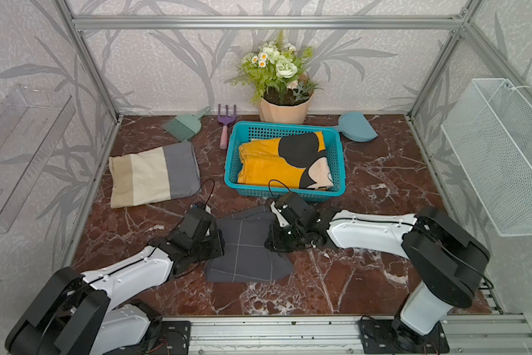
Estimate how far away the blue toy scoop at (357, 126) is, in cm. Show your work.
Endpoints: (339, 116), (375, 137)
True span ≈ 15.4 cm
Span in the image = √((375 − 339)² + (137 − 116)²) = 42 px
Focal length ≈ 310 px
Distance = focal length × true span ÷ span in the image = 310 × 15.4 ÷ 42 = 113.7 cm
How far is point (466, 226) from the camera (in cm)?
98.4
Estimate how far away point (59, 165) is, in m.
0.946
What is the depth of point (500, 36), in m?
0.855
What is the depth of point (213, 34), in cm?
101.7
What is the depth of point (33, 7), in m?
0.827
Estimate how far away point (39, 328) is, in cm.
43.0
